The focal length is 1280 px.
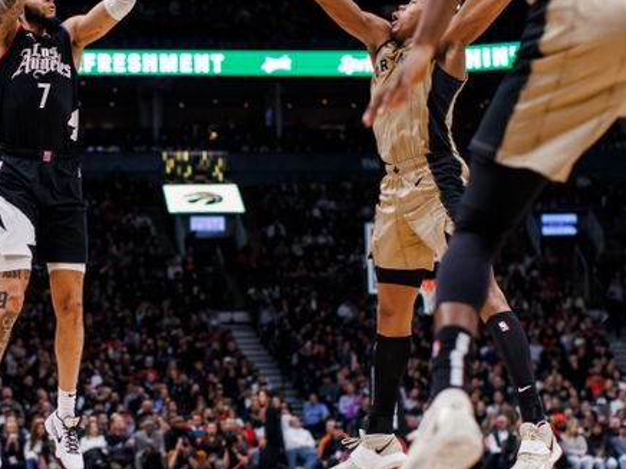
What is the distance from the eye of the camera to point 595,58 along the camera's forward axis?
3575mm

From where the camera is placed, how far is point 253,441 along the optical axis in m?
18.4

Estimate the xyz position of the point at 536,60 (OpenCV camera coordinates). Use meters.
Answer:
(0.63, -0.49, 3.64)

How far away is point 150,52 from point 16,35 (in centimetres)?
2720

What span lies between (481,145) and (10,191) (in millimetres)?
3598

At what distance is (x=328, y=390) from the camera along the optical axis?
22.4 metres

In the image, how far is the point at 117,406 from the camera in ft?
66.8

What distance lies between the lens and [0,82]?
6691 mm

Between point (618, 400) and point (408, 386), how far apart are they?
11.9 ft

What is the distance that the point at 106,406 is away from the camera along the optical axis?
19761 mm

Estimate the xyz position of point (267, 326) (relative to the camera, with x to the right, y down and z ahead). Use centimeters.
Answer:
(-99, 199, 2775)

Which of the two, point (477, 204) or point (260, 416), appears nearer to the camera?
point (477, 204)

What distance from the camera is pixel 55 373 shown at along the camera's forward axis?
72.8 ft

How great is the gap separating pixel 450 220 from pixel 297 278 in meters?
23.4

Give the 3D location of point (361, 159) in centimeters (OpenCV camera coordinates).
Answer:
(130, -203, 3470)

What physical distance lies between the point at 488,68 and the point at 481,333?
10.9 m

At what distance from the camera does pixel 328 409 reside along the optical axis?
21.4 metres

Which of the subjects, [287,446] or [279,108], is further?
[279,108]

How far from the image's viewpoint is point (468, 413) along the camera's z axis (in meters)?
3.43

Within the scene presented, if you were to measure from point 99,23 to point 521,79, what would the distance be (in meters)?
3.77

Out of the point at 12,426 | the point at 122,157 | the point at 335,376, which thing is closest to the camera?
the point at 12,426

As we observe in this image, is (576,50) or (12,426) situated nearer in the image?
(576,50)

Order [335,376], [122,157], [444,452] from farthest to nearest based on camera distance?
[122,157] > [335,376] > [444,452]
